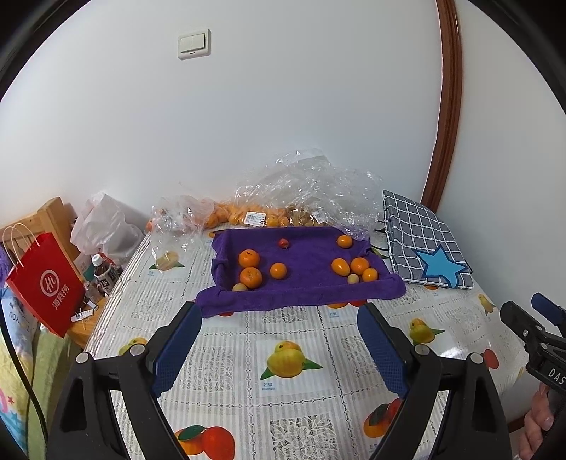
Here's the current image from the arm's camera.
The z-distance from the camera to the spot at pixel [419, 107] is 0.492 m.
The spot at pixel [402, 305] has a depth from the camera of 0.364 m.
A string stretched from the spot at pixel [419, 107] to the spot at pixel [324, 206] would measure 0.490 m.
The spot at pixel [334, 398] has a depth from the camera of 0.230 m.
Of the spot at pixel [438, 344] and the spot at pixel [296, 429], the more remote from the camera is the spot at pixel [438, 344].
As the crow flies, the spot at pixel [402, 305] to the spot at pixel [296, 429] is 0.296 m.
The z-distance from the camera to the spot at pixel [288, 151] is 0.585 m.
